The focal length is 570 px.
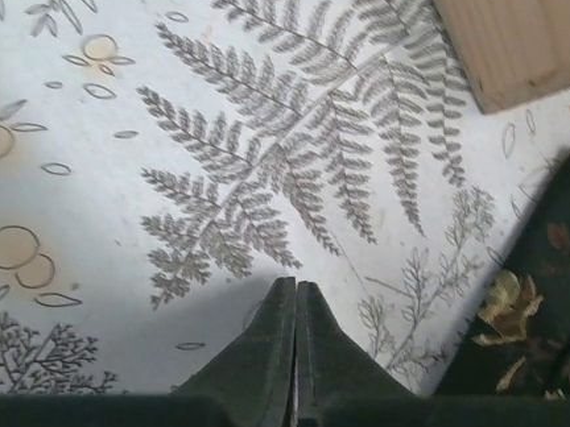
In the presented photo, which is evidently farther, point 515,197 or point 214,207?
point 515,197

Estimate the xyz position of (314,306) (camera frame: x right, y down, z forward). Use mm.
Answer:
(6, 20, 120)

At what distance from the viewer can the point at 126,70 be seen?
143 millimetres

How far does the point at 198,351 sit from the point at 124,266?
0.028m

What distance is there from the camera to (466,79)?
187 mm

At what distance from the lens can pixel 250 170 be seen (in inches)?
6.03

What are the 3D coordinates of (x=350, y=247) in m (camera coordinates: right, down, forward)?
(0.019, 0.010, 0.163)

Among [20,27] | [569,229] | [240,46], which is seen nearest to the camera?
[20,27]

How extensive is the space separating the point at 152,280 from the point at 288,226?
0.128 ft

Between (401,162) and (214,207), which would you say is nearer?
(214,207)

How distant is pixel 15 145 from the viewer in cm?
13.1

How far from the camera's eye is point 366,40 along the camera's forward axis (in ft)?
0.567

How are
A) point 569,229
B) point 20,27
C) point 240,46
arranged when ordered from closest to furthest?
1. point 20,27
2. point 240,46
3. point 569,229

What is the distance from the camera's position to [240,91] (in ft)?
0.507

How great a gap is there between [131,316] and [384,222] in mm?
77

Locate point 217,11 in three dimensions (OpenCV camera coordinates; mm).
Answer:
(-18, -55, 154)

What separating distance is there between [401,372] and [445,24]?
4.42 inches

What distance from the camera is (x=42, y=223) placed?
5.17 inches

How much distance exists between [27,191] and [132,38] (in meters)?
0.046

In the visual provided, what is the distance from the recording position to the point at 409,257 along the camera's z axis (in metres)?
0.171

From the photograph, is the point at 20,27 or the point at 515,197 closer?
the point at 20,27

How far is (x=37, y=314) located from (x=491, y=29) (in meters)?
0.148

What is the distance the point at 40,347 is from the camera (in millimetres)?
128
